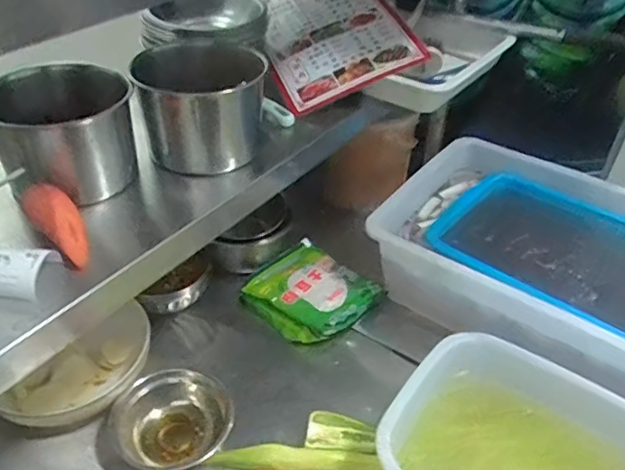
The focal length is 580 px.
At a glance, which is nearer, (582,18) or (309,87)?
(309,87)

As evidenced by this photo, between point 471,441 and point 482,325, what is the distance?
221 mm

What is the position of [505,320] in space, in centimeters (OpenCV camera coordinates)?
(27.8, 12.3, 83.9)

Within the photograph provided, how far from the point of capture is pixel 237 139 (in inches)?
27.64

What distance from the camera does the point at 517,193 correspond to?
105.1cm

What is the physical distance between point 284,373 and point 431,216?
1.250 feet

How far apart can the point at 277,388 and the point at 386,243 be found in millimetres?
268

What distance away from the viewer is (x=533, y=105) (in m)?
1.18

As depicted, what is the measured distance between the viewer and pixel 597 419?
2.315 ft

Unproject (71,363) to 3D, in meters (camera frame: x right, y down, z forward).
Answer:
(-0.333, 0.178, 0.807)

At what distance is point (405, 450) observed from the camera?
2.312 feet

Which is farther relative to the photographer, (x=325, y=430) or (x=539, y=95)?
(x=539, y=95)

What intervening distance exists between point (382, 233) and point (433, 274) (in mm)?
98

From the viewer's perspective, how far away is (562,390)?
28.66 inches

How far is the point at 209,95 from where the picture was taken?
24.87 inches

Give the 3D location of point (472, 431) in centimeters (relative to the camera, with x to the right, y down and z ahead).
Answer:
(19.8, 24.3, 72.2)

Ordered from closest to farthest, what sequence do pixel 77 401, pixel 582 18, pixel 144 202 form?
pixel 144 202 < pixel 77 401 < pixel 582 18

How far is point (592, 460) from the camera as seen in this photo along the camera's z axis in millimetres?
692

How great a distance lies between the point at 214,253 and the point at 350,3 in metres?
0.45

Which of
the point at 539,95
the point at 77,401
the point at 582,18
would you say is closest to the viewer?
the point at 77,401

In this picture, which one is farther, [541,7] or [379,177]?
[379,177]

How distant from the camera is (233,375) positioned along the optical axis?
864mm

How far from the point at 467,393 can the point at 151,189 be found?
47.2cm
